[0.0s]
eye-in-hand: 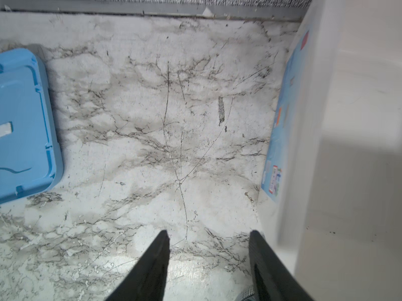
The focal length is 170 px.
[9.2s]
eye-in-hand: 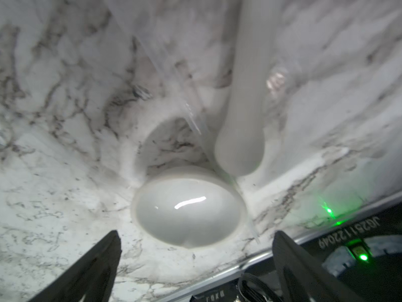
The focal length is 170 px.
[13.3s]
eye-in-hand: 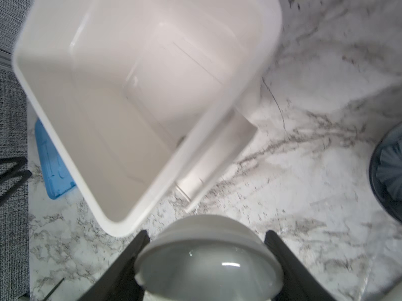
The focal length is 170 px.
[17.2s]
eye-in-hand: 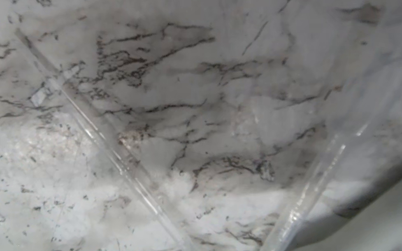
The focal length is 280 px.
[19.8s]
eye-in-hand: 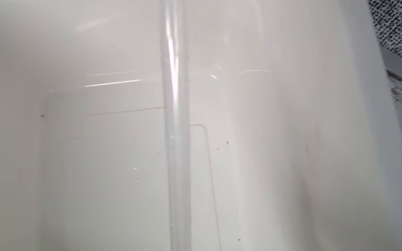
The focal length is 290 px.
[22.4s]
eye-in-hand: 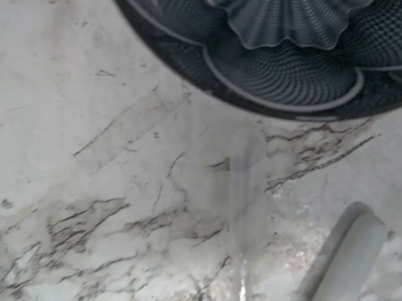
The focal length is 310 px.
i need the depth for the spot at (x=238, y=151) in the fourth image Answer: about 11.2 cm
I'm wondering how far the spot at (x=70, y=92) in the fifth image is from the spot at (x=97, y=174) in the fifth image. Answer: about 8.2 cm
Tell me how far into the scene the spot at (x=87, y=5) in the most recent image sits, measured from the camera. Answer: about 13.1 cm
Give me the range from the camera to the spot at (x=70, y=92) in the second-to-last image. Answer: about 28.2 cm
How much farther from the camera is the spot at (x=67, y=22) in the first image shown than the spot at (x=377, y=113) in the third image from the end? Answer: 20.7 cm
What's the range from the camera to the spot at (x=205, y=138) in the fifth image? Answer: about 27.6 cm
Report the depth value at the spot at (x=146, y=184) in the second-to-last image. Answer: about 26.3 cm
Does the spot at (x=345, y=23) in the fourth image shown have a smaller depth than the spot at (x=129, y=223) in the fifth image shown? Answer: yes
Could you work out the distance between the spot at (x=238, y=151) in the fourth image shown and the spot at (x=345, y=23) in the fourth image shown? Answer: about 5.3 cm
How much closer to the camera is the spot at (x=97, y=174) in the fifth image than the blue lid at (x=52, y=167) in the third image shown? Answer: 24.9 cm
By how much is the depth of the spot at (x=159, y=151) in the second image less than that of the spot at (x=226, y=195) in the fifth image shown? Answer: 16.4 cm
